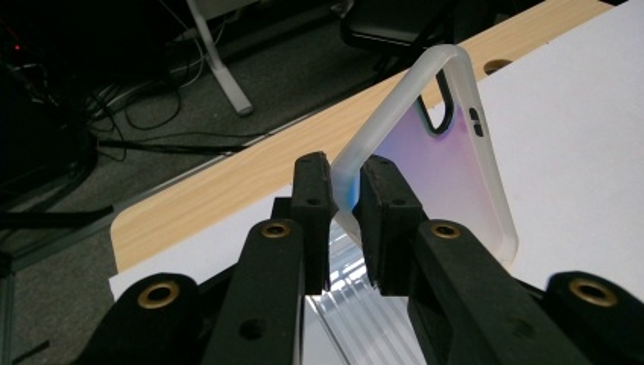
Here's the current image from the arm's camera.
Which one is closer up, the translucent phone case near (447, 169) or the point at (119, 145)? The translucent phone case near (447, 169)
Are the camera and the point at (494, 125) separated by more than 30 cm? Yes
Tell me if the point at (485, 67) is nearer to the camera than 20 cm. No
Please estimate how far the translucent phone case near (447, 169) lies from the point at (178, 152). 136.0 cm
